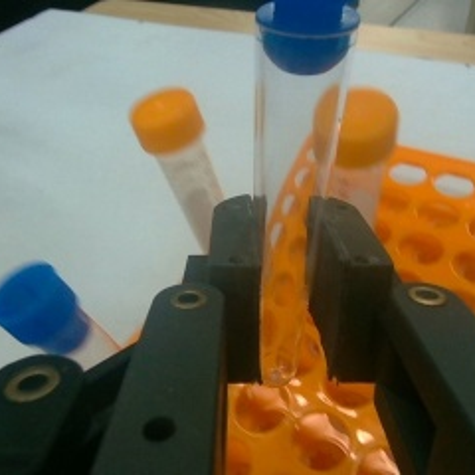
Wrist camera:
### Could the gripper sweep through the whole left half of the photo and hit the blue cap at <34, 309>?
yes

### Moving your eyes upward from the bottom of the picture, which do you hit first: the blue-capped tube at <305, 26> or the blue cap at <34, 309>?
the blue cap

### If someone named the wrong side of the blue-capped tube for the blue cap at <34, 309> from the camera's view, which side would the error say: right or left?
right

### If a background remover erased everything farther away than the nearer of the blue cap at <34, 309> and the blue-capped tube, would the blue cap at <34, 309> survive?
no

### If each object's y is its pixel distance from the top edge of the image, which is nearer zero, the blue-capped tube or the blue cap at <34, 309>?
the blue-capped tube

